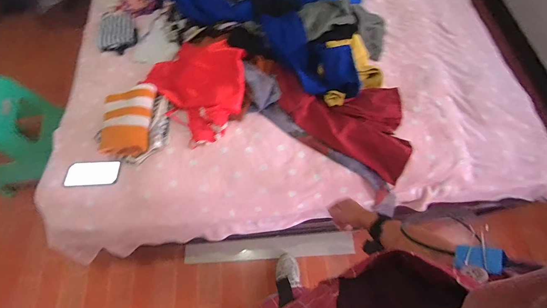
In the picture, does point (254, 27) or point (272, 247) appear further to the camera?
point (272, 247)

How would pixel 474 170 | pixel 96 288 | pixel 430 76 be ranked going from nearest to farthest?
pixel 474 170, pixel 430 76, pixel 96 288

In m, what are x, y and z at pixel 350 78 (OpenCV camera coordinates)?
(0.262, -0.256, 0.939)

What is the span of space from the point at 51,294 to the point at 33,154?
642 mm

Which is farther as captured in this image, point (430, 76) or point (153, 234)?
point (430, 76)

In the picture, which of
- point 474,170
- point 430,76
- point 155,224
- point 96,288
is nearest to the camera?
point 155,224

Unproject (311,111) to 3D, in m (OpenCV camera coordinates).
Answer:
(0.130, -0.146, 0.949)

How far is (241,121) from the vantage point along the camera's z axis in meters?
0.949

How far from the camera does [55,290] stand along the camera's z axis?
4.137 feet

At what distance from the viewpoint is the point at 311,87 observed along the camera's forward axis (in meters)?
0.961

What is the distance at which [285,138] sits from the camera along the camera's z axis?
0.941 meters

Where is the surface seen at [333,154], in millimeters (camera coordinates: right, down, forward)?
(201, 3, 919)

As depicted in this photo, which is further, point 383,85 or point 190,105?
point 383,85

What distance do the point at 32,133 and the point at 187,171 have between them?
83.0 centimetres

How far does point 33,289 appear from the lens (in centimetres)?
125.8

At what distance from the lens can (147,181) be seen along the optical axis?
87.5 centimetres

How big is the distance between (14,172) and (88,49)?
0.588 meters

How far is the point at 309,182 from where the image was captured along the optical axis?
3.000 ft

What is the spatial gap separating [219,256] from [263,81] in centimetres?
83.5

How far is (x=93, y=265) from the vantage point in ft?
4.155

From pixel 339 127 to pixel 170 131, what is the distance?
57.1cm

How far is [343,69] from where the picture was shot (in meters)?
0.934

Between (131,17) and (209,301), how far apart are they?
1290mm
